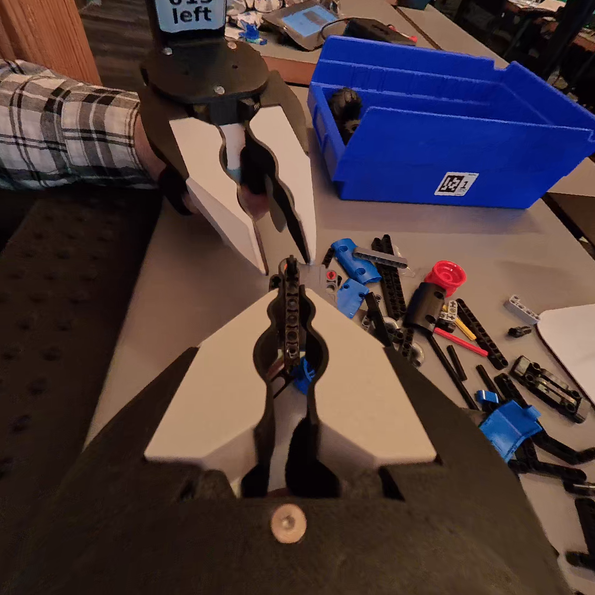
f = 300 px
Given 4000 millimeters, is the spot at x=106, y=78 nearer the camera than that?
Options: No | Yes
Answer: Yes
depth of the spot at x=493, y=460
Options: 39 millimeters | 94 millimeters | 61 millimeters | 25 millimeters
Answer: 61 millimeters
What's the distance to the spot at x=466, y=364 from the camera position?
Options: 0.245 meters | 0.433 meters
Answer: 0.245 meters
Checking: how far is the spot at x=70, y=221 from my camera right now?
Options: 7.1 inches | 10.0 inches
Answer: 10.0 inches
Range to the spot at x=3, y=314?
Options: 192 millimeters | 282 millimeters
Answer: 192 millimeters
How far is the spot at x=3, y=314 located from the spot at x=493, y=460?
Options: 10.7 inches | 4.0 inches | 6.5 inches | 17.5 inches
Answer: 10.7 inches
